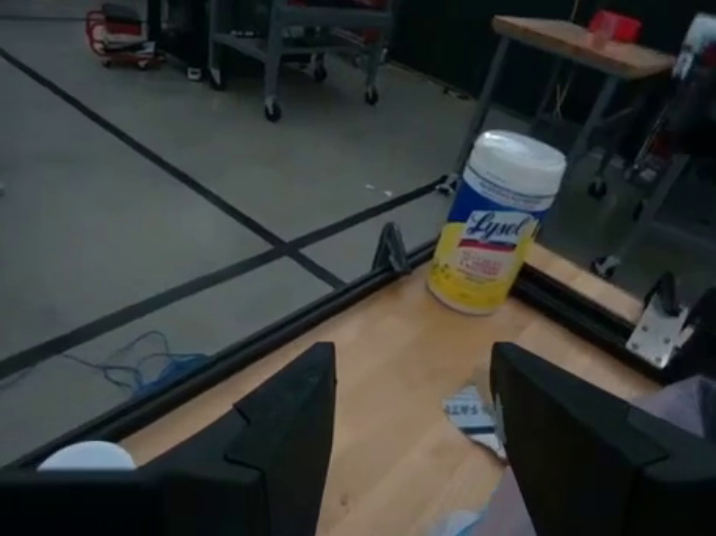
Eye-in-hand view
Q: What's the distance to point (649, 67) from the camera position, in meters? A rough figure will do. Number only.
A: 2.3
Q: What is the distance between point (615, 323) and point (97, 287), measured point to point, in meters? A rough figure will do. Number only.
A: 1.7
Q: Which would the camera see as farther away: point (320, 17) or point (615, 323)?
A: point (320, 17)
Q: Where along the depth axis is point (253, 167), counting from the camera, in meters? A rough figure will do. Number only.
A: 2.8
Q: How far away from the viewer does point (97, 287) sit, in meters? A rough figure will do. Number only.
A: 1.8
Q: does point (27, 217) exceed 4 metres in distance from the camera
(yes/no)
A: No.
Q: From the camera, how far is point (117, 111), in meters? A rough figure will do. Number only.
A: 3.1
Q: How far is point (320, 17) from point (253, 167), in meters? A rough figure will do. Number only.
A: 1.3
